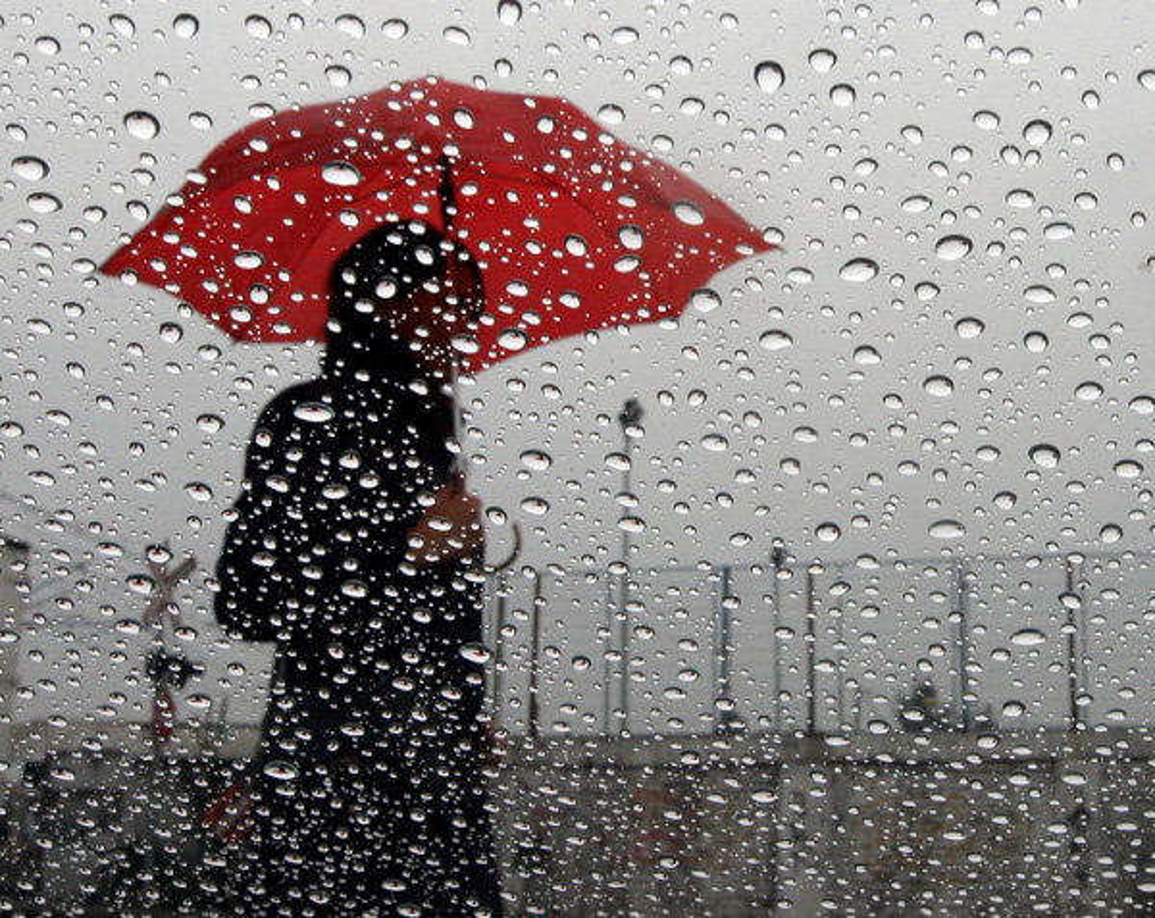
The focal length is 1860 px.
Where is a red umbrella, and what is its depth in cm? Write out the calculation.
Pixel: (437, 170)
Edges: (137, 233), (767, 245)
Size in the image = sqrt((767 - 137)**2 + (245 - 233)**2) = 630 px
Real size ~ 94.0 cm
Distance from the camera = focal length * real size / size in the image = 1860 * 94.0 / 630 = 277.5 cm
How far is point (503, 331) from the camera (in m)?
2.759
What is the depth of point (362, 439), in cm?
274.9
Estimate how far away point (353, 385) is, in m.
2.744
